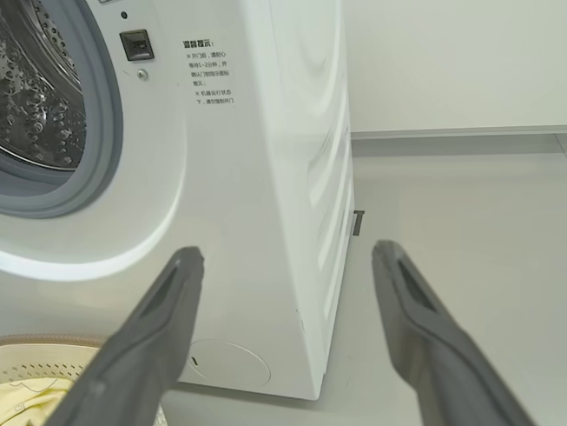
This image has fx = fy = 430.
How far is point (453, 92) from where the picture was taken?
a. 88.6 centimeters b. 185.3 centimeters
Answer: a.
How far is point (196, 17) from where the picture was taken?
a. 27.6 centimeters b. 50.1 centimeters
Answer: a.
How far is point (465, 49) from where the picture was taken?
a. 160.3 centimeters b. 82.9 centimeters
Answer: b.
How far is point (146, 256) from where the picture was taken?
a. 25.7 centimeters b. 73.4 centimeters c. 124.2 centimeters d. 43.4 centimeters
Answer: d.
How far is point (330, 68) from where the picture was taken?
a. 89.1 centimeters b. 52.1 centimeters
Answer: b.
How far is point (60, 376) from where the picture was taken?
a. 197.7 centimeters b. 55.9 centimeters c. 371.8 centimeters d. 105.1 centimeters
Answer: b.
